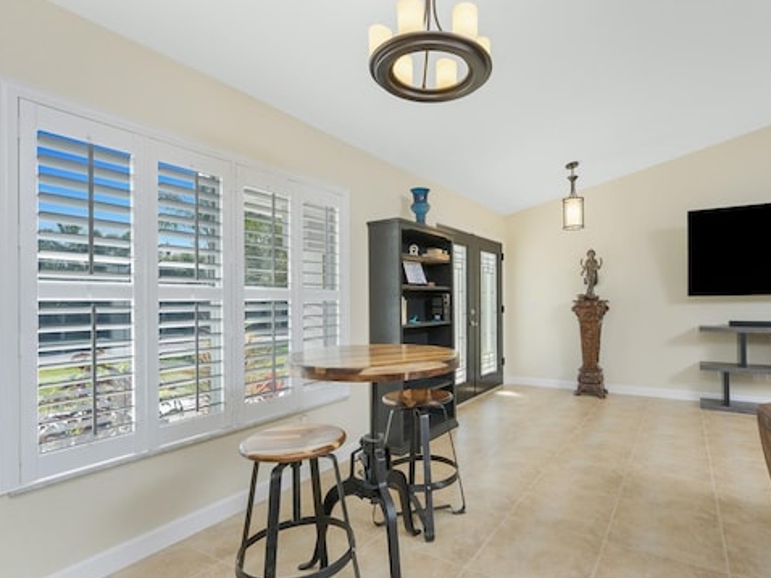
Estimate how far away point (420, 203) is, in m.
3.641
